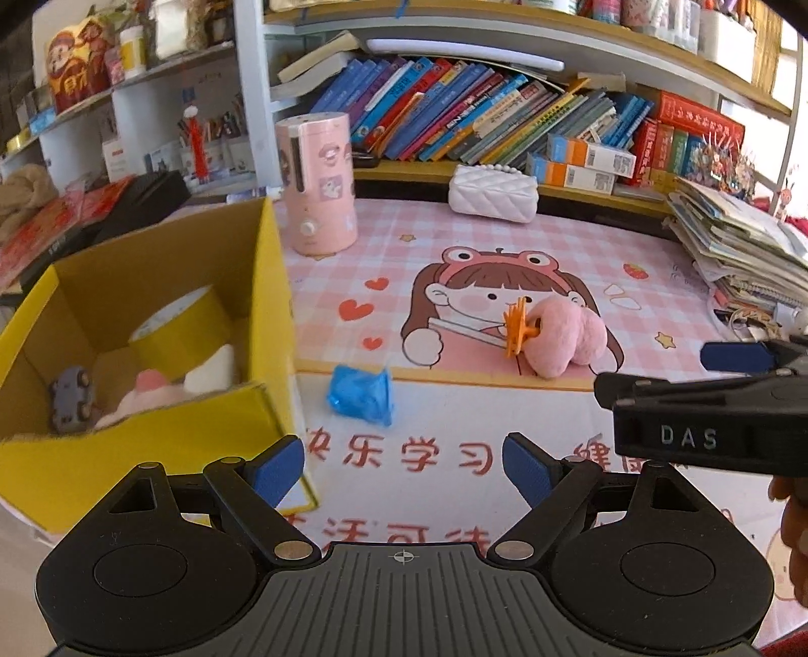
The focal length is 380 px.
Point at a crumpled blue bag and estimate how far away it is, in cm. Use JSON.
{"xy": [361, 394], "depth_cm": 25.0}
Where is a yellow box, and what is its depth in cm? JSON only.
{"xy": [152, 450], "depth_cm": 13.5}
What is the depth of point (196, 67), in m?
0.639
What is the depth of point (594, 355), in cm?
28.2
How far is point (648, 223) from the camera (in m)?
0.513
